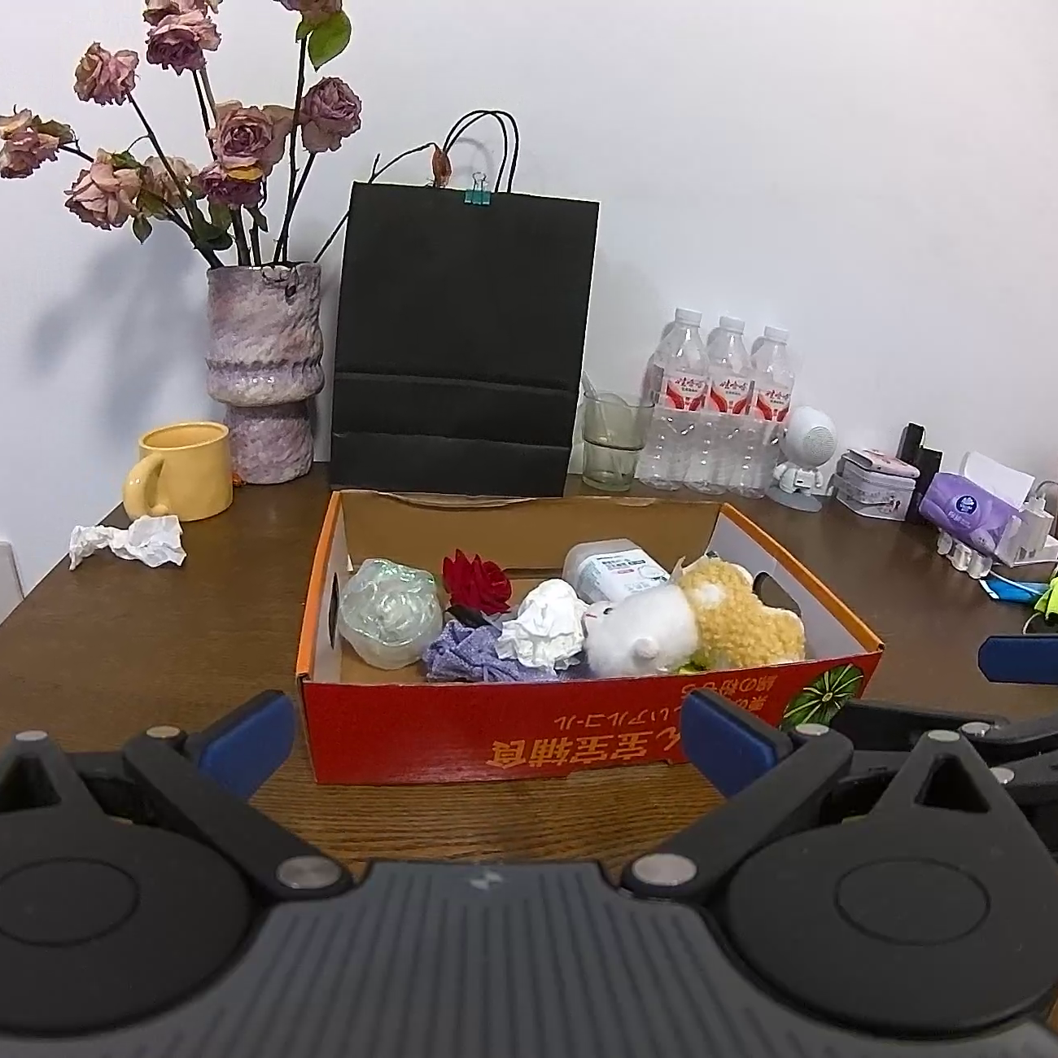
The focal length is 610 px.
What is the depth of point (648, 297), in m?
0.68
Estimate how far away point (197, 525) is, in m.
0.54
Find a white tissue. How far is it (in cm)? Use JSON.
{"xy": [150, 541], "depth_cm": 46.8}
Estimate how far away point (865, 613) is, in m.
0.50
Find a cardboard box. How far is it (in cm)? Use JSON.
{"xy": [376, 729], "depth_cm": 26.6}
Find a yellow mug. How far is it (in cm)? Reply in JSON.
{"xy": [181, 475], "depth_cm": 52.0}
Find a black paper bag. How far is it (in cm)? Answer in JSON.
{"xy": [461, 313], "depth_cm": 57.9}
